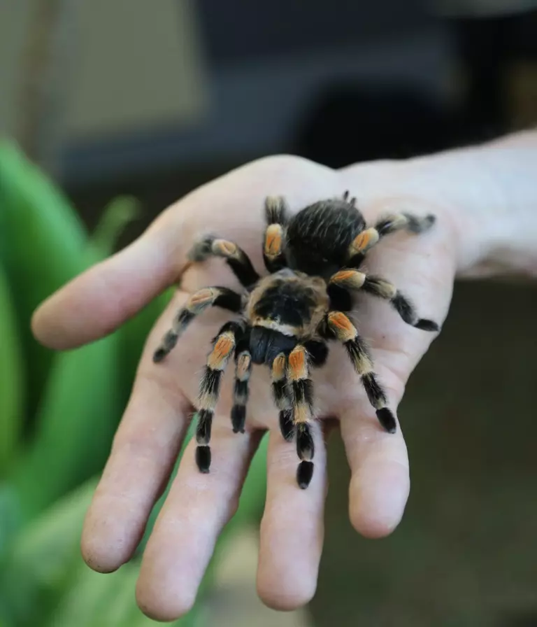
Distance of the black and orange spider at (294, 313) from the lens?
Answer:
39.7 centimetres
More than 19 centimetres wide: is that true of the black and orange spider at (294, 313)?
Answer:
nope
